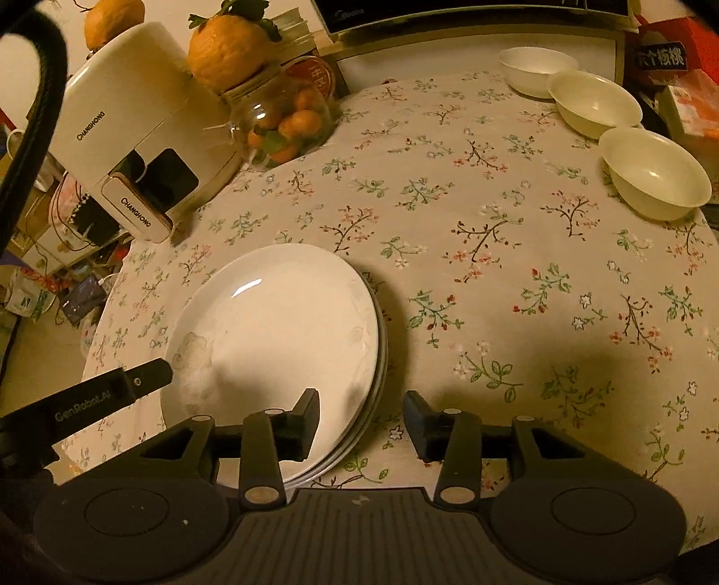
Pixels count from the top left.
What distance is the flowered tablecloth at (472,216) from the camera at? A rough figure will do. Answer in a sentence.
The depth of the flowered tablecloth at (472,216) is 260 mm.
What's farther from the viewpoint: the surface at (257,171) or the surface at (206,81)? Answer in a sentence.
Given the surface at (257,171) and the surface at (206,81), the farther one from the lens is the surface at (257,171).
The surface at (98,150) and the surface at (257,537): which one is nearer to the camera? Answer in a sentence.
Of the surface at (98,150) and the surface at (257,537), the one in front from the camera's view is the surface at (257,537).
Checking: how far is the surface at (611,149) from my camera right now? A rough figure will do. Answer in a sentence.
From the lens, the surface at (611,149) is about 207 mm away.
